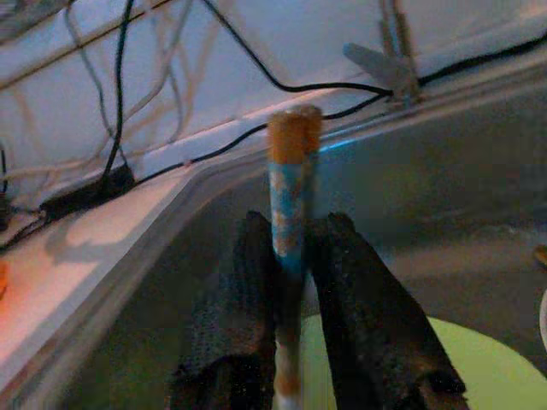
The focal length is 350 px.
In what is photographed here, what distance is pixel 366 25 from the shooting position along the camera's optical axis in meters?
0.367

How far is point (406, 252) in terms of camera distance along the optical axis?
386 millimetres

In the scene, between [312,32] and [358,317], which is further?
[312,32]

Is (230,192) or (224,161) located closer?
(230,192)

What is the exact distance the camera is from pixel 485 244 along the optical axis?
1.172ft

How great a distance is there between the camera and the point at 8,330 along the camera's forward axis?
0.252 metres

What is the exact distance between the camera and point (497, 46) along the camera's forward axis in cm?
36.4

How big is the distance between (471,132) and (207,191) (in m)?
0.271

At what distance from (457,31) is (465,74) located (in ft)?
0.159

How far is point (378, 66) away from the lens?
0.326 metres

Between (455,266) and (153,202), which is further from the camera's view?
(153,202)

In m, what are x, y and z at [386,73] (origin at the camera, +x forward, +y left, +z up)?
(0.328, -0.109, 0.123)

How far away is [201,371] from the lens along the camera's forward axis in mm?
56

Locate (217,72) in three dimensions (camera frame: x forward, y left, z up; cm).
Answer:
(42.9, 7.2, 16.2)

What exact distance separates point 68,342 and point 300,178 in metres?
0.208

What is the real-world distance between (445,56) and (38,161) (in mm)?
614

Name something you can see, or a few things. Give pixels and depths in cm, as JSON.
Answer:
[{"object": "wooden stick", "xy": [291, 214], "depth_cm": 7.4}]

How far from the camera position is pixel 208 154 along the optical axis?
19.00 inches
